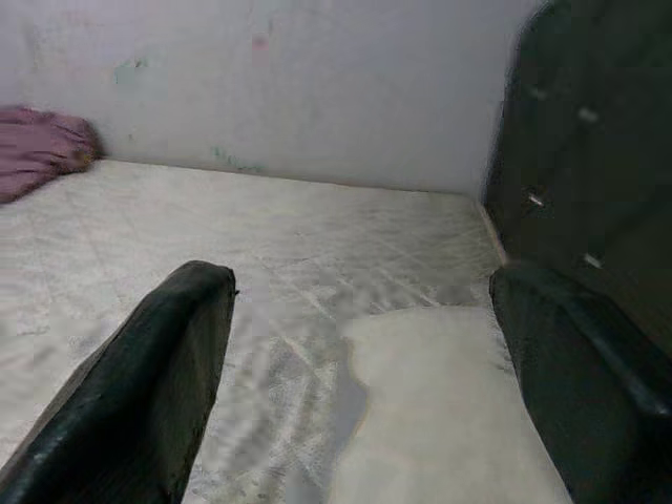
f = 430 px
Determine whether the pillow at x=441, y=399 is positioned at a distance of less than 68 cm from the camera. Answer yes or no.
yes
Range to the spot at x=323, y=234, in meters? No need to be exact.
1.02 m
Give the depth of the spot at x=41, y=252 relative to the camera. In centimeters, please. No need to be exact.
89 cm
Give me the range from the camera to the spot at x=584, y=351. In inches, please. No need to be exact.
3 in
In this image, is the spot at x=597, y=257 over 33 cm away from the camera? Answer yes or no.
yes
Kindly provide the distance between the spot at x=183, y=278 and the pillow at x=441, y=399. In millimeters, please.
361 mm
